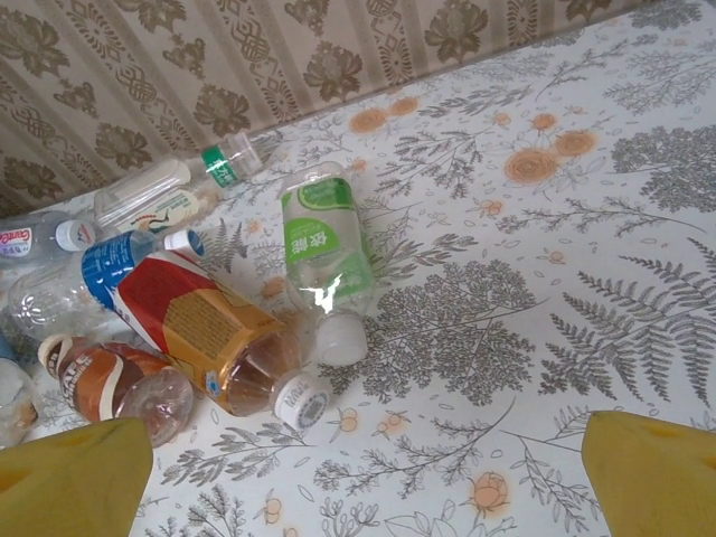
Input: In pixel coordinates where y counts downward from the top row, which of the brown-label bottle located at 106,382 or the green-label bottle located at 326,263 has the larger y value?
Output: the brown-label bottle
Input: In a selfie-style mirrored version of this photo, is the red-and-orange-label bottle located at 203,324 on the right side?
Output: yes
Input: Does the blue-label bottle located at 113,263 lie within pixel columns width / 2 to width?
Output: no
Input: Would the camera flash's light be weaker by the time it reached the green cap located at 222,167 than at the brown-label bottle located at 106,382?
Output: yes
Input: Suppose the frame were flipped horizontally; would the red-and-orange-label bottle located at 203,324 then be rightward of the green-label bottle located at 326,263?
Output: yes
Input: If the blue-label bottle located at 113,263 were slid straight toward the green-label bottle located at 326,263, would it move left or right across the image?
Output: right
